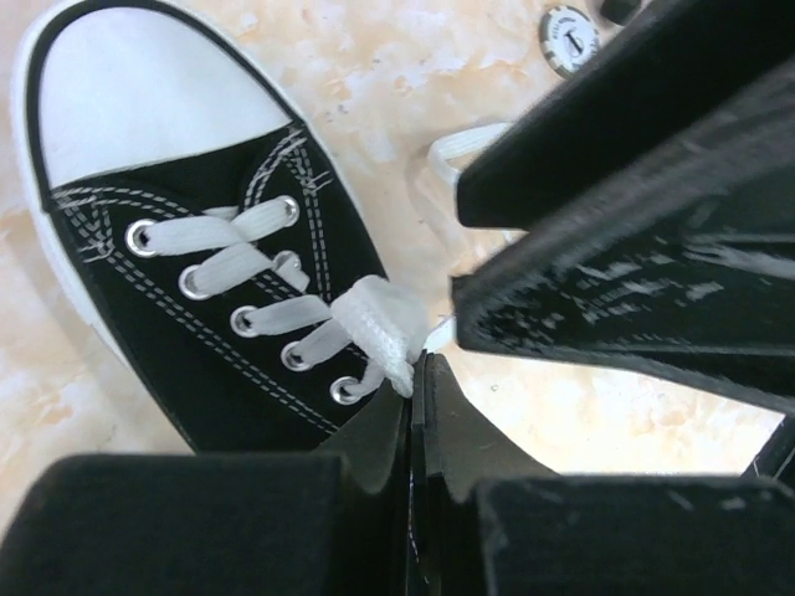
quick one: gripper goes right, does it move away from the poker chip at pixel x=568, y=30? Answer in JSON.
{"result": false}
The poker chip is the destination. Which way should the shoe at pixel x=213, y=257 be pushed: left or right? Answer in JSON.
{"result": "right"}
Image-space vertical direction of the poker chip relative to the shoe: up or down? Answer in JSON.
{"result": "up"}
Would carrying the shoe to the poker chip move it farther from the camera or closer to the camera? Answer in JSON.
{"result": "farther"}
